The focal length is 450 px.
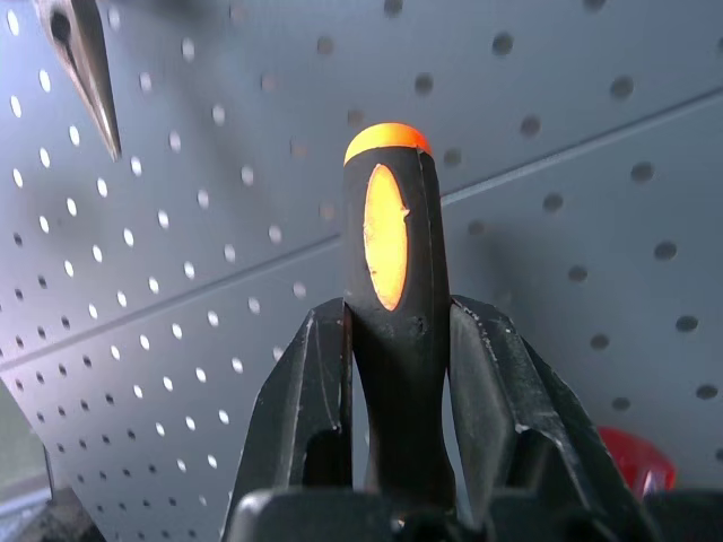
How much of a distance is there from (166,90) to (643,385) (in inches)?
7.73

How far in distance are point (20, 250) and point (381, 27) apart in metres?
0.21

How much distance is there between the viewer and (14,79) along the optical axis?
0.611 feet

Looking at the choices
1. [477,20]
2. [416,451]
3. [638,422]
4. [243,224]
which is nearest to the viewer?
[416,451]

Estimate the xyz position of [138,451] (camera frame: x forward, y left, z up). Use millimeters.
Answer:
(248, 125, -101)

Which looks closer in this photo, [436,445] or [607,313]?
[436,445]

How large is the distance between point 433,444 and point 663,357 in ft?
0.30

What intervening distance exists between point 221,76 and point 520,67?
10.0cm

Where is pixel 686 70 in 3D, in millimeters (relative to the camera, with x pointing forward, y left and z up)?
(111, -83, 52)

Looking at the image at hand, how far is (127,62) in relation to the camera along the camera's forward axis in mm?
167

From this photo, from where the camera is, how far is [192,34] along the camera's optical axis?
155 millimetres

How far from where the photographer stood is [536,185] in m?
0.13

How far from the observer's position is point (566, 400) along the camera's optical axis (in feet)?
0.23

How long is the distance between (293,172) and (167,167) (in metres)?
0.06

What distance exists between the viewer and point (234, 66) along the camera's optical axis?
15.3cm

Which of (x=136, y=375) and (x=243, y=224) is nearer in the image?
(x=243, y=224)

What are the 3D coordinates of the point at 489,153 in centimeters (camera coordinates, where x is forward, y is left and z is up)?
(13.4, -3.9, 3.6)

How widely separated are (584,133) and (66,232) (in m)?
0.22

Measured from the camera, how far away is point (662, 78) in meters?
0.11

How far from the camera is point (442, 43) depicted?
0.13 meters

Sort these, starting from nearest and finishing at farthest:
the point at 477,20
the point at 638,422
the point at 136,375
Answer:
1. the point at 477,20
2. the point at 638,422
3. the point at 136,375

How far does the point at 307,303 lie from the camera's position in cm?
17.6
